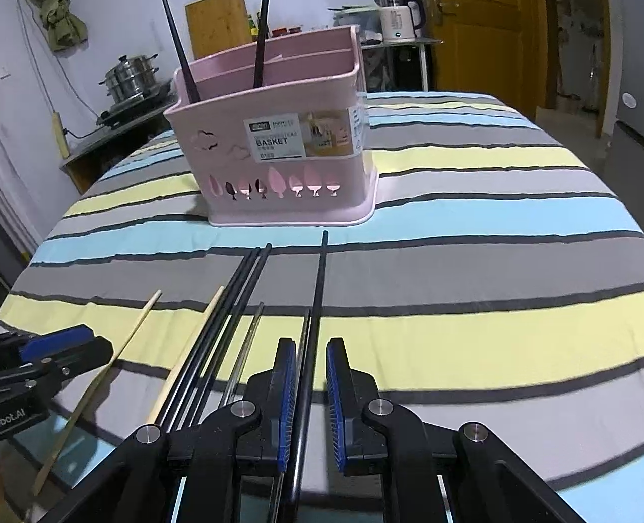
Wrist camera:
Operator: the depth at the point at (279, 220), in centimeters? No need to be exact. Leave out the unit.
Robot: 24
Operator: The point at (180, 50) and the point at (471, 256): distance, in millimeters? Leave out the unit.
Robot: 278
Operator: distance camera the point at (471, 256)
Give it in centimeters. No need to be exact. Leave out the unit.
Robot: 18
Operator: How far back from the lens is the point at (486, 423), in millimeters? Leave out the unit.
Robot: 112
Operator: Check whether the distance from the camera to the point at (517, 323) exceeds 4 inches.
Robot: Yes.
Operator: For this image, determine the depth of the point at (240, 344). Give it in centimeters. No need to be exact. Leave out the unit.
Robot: 17
